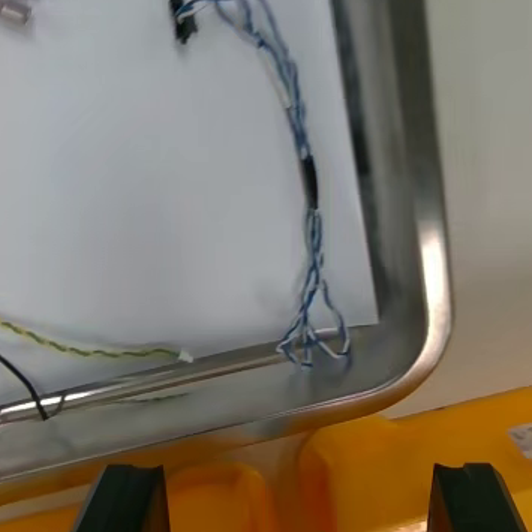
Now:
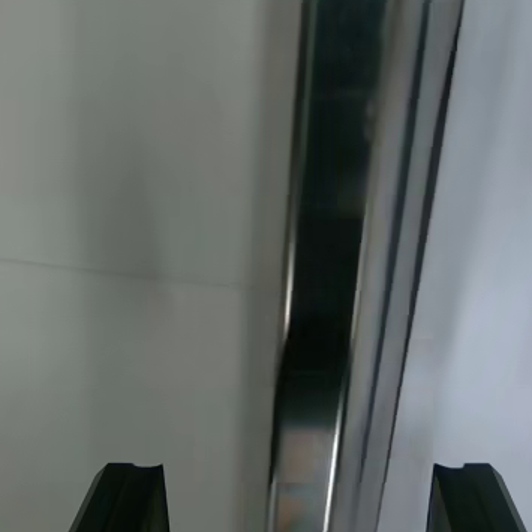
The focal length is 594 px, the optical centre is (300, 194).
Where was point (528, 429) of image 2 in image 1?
out of view
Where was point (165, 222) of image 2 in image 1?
out of view
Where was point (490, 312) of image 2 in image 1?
out of view
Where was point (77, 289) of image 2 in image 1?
out of view
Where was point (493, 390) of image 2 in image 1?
out of view
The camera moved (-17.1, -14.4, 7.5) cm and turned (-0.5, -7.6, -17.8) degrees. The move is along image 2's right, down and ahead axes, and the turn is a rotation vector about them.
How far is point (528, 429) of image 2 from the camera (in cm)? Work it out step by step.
Match in image 1: out of view, so can't triangulate
Estimated depth ~ 12.2 cm
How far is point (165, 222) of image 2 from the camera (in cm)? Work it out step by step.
Match in image 1: out of view, so can't triangulate
Estimated depth ~ 11.6 cm
